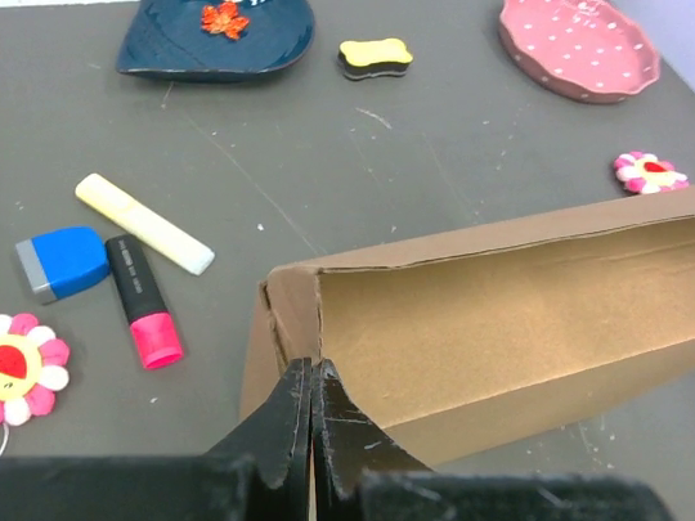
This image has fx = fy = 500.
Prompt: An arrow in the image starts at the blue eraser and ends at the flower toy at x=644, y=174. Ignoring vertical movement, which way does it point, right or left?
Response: right

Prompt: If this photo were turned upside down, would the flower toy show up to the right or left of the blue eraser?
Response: left

